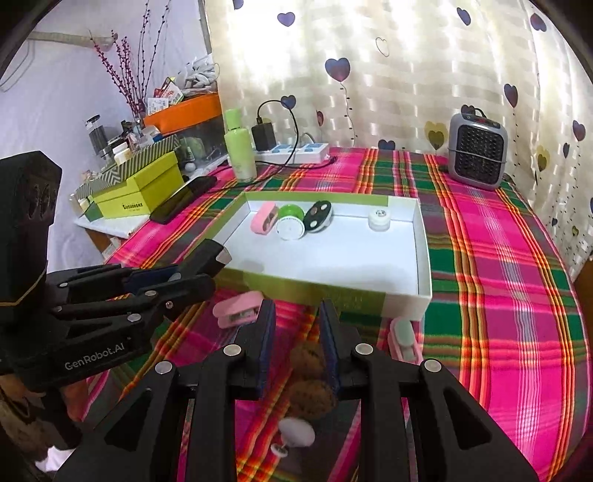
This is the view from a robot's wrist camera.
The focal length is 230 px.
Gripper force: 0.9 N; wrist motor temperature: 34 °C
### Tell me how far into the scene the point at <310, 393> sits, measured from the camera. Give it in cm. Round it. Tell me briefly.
12 centimeters from the camera.

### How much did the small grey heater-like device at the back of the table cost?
I can't tell its price from the photo.

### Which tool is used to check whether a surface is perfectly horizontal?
A spirit level.

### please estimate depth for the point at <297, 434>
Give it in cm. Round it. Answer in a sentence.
It's roughly 11 centimeters from the lens.

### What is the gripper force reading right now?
The gripper force is 0.9 N.

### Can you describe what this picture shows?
Black robot grippers are at a table with a bright plaid cloth, where a shallow green-and-white box holds a few small items and other objects sit around it, in front of a heart-patterned curtain.

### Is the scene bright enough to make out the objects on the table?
Yes, the scene is well lit and most objects on the table are easy to see.

